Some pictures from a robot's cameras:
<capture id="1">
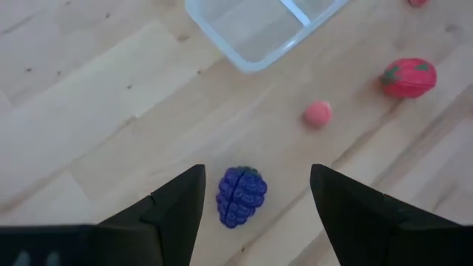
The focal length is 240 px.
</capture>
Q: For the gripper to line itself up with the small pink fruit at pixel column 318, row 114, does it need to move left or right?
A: Right.
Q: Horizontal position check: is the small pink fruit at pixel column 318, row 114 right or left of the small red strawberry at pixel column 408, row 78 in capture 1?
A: Left.
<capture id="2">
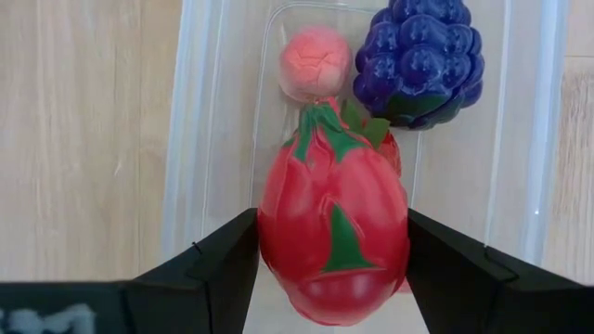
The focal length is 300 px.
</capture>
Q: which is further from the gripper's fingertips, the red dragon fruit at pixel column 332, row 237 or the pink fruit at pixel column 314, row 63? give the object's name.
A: The pink fruit.
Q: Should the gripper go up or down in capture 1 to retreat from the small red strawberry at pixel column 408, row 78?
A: Down.
